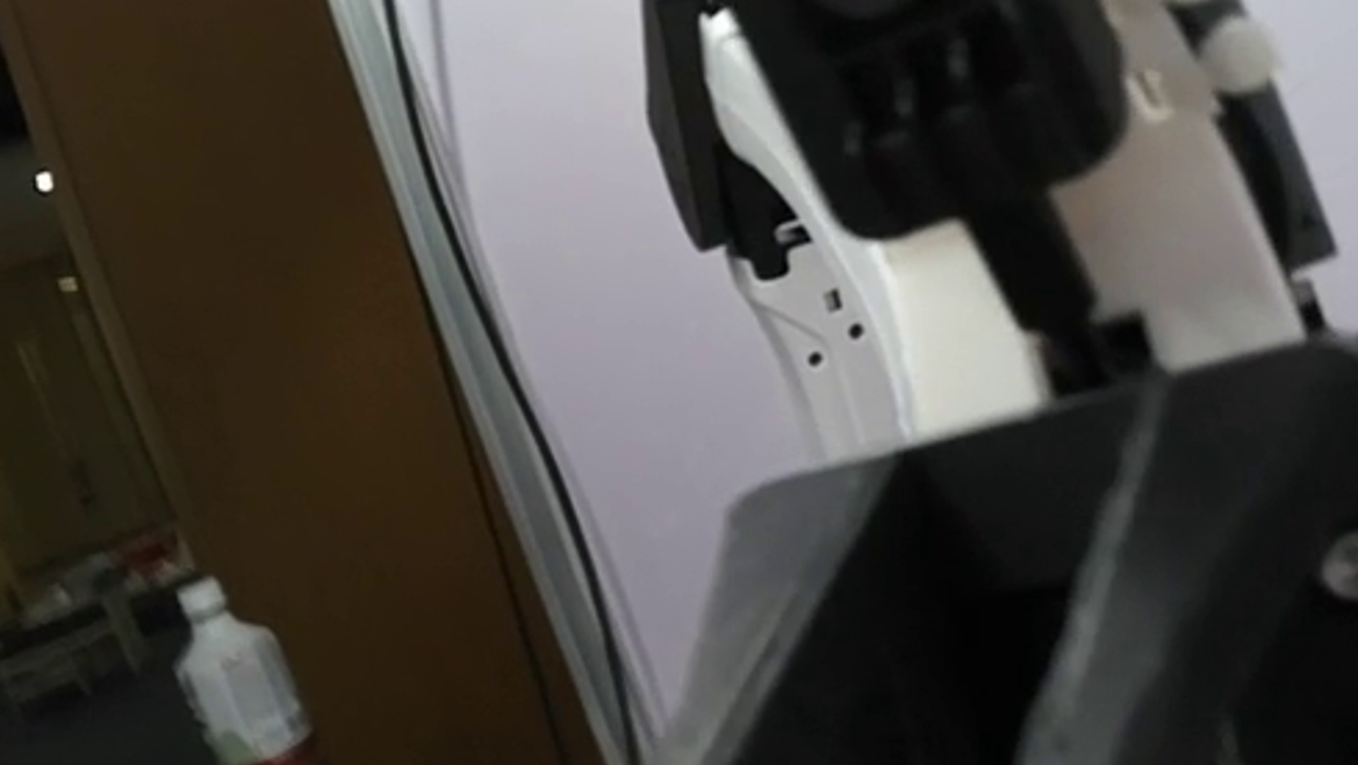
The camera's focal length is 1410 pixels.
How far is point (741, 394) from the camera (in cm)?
81.4
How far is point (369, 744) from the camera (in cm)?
117.7
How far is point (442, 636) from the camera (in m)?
1.135
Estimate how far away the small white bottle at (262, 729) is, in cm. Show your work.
Physical size ≈ 7.1 cm
Endpoints: (214, 751), (307, 709)
Size in the image = √((307 - 214)² + (751 - 709)²) = 102 px
Depth = focal length · physical size / size in the image = 1410 · 7.1 / 102 = 98.1 cm
